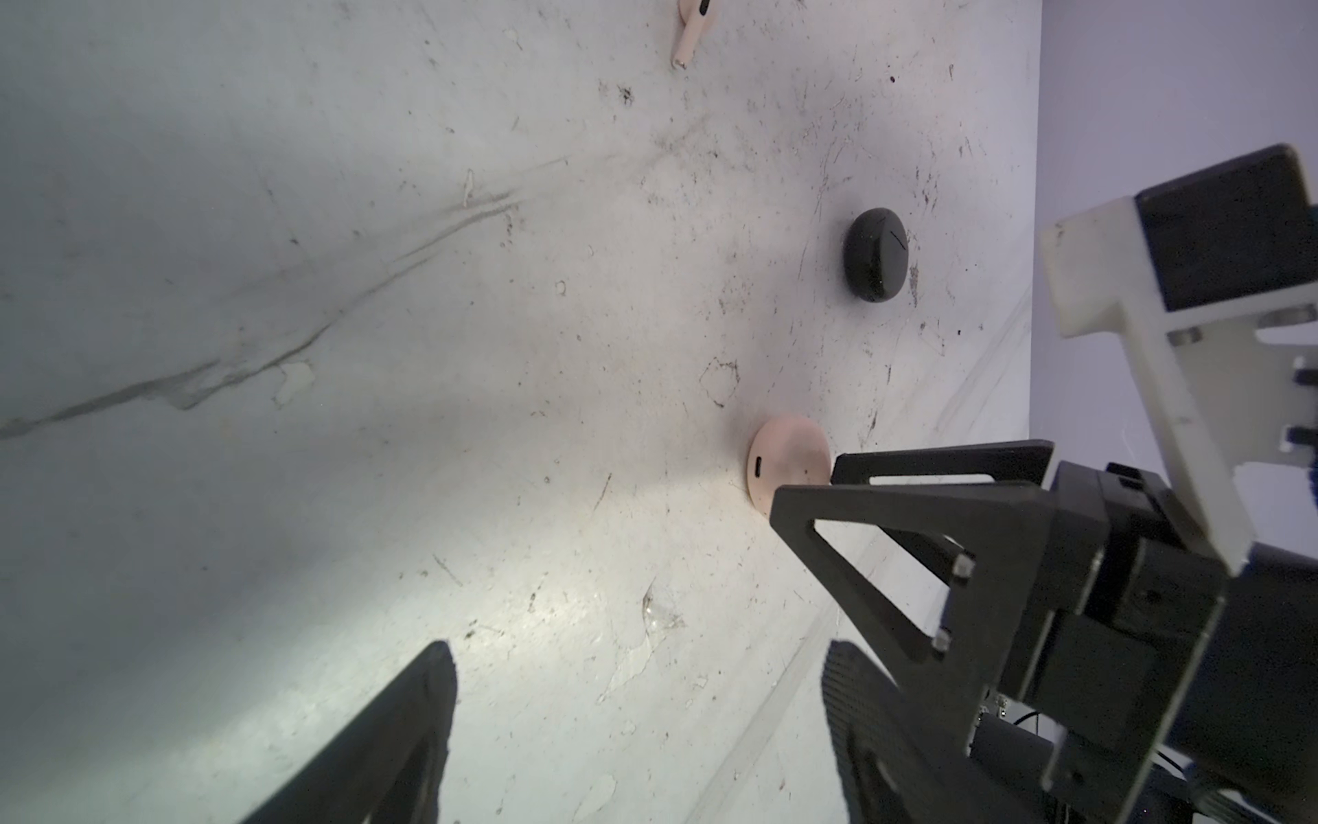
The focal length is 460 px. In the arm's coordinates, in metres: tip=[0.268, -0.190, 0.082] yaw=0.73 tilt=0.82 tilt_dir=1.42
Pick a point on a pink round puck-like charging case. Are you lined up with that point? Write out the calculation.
Pink round puck-like charging case: at (784, 456)
Going straight down, the gripper lands at: (516, 579)
Error right in the picture ≈ 0.137 m
Error up in the picture ≈ 0.028 m
Picture right, in the arm's axes = (cos(yaw), sin(yaw)) = (cos(0.73), sin(0.73)) = (0.745, 0.667)
Picture up, in the arm's axes = (-sin(yaw), cos(yaw)) = (-0.667, 0.745)
Move = error right · picture right + error up · picture up = 0.137 · (0.745, 0.667) + 0.028 · (-0.667, 0.745) = (0.083, 0.112) m
Goal = tip + move = (0.268, -0.190) + (0.083, 0.112) = (0.351, -0.078) m
Length of the move = √(0.083² + 0.112²) = 0.139 m
Lined up (within 0.02 m)? 0.139 ≥ 0.02, so no
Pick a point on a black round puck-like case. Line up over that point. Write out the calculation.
Black round puck-like case: at (877, 255)
Going straight down, the gripper lands at: (516, 579)
Error right in the picture ≈ 0.198 m
Error up in the picture ≈ 0.129 m
Picture right, in the arm's axes = (cos(yaw), sin(yaw)) = (cos(0.73), sin(0.73)) = (0.745, 0.667)
Picture up, in the arm's axes = (-sin(yaw), cos(yaw)) = (-0.667, 0.745)
Move = error right · picture right + error up · picture up = 0.198 · (0.745, 0.667) + 0.129 · (-0.667, 0.745) = (0.061, 0.228) m
Goal = tip + move = (0.268, -0.190) + (0.061, 0.228) = (0.329, 0.038) m
Length of the move = √(0.061² + 0.228²) = 0.236 m
Lined up before the move (within 0.02 m)? 0.236 ≥ 0.02, so no
